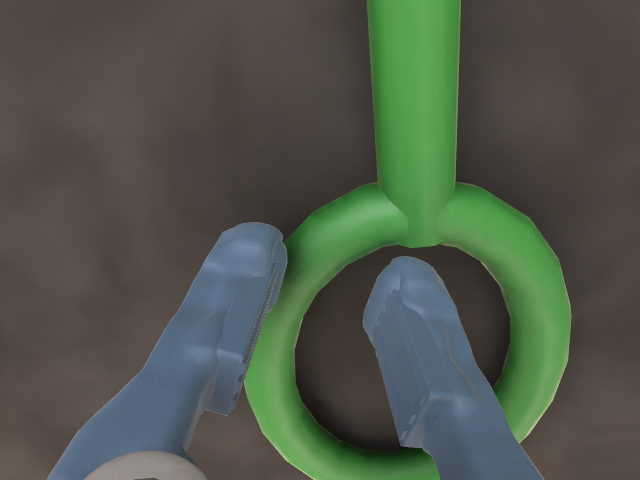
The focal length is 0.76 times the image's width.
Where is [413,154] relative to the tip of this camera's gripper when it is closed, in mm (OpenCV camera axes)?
(18, -28, -20)

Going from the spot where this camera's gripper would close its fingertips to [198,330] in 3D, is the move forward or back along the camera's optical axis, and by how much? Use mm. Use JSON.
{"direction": "back", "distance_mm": 36}

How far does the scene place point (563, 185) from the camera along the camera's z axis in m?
0.126

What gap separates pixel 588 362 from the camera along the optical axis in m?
0.159

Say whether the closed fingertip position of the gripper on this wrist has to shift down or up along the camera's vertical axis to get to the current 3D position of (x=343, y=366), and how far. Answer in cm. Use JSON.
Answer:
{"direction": "down", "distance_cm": 3.1}

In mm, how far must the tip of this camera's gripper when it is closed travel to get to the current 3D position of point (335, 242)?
12

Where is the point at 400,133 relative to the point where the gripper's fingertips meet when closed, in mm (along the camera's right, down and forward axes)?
(15, -32, -21)

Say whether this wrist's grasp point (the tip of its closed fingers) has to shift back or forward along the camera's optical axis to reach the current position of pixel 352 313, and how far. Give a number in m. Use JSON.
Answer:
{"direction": "forward", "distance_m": 0.026}

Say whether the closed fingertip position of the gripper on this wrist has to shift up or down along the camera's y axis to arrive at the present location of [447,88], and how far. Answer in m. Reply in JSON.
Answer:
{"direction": "up", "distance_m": 0.040}

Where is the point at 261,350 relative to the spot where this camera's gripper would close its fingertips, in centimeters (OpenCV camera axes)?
(-1.8, 2.0, 1.2)

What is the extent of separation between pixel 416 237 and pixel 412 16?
0.047 m

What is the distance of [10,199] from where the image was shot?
129mm

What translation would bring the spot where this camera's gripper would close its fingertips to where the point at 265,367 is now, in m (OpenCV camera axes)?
(-0.017, 0.026, 0.015)

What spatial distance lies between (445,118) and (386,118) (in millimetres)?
12

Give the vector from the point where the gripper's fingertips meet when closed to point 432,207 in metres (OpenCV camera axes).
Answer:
(0.023, -0.017, -0.013)

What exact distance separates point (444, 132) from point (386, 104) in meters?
0.013

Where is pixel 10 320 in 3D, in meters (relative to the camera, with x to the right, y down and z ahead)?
(-0.095, 0.025, 0.151)

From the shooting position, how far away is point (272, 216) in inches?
5.17

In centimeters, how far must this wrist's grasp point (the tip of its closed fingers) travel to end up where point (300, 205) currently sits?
2.1

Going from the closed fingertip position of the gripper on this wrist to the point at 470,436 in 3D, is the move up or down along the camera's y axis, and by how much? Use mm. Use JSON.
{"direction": "down", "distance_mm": 24}
